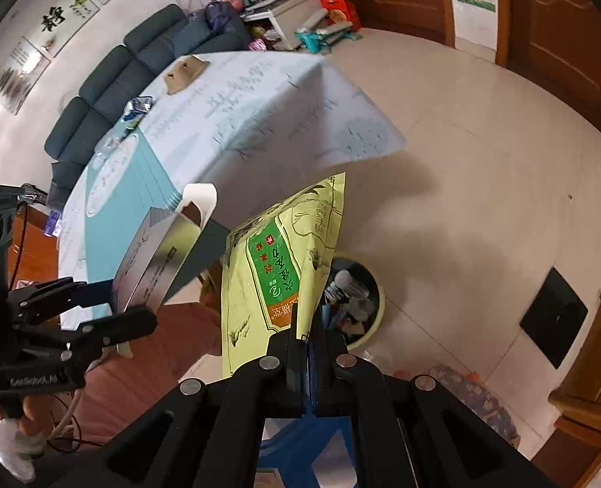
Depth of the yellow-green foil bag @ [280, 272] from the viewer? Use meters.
The depth is 0.128 meters.

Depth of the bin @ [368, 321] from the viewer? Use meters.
The depth is 0.746 meters.

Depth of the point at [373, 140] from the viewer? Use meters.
The depth is 0.427 meters.

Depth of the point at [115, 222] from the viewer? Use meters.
The depth is 0.337 meters.

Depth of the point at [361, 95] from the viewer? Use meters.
The depth is 0.357 meters.

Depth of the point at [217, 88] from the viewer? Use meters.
The depth is 0.364 meters.

